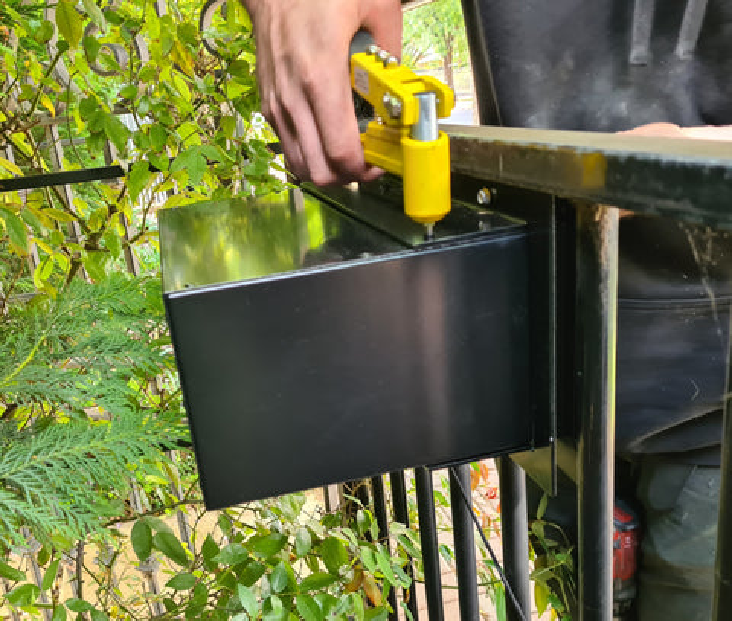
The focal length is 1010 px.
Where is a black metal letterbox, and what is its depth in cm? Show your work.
Pixel: (343, 339)
Opposite edges: (173, 333), (526, 345)
Apparent size = √((526 - 173)² + (345 - 333)²) = 353 px
Real size ≈ 24.5 cm
Distance from the camera = focal length × real size / apparent size = 1010 × 24.5 / 353 = 70.1 cm
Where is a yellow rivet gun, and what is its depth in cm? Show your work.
Pixel: (406, 130)
Opposite edges: (374, 45), (432, 234)
Apparent size = √((432 - 374)² + (234 - 45)²) = 198 px
Real size ≈ 13.5 cm
Distance from the camera = focal length × real size / apparent size = 1010 × 13.5 / 198 = 68.9 cm
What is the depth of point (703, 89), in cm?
102.9
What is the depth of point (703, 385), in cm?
88.2
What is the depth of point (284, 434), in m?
0.702
